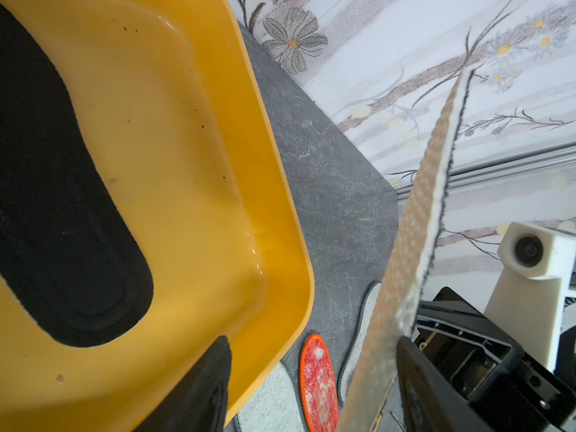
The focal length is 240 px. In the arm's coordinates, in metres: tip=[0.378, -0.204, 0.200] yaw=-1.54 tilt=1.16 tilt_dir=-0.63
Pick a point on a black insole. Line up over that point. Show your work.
Black insole: pixel (47, 227)
Spot straight below the gripper: (136, 328)
Error right in the picture ≈ -0.066 m
Error up in the picture ≈ 0.062 m
Picture right, in the arm's axes = (cos(yaw), sin(yaw)) = (cos(-1.54), sin(-1.54)) = (0.031, -1.000)
Picture up, in the arm's axes = (-sin(yaw), cos(yaw)) = (1.000, 0.031)
Move = error right × picture right + error up × picture up = -0.066 × (0.031, -1.000) + 0.062 × (1.000, 0.031) = (0.060, 0.068) m
Goal = tip + move = (0.378, -0.204) + (0.060, 0.068) = (0.438, -0.136) m
Length of the move = √(0.060² + 0.068²) = 0.091 m
Lined up before moving (within 0.02 m)? 0.091 ≥ 0.02, so no
